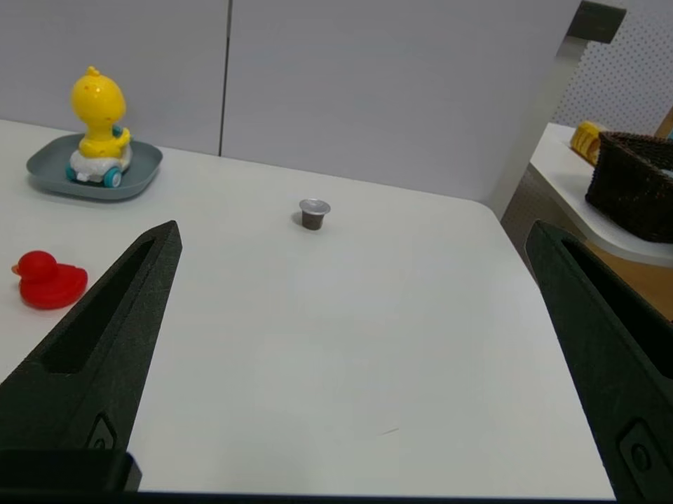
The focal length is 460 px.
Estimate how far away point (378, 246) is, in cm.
52.7
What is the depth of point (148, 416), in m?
0.306
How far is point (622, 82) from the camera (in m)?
1.311
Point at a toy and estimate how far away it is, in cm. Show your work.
Position in the image: (52, 282)
Opposite edges: (35, 307), (56, 262)
Apparent size = √((56 - 35)² + (307 - 262)²) = 50 px
Real size ≈ 3.8 cm
Depth = focal length · real size / apparent size = 460 · 3.8 / 50 = 35.0 cm
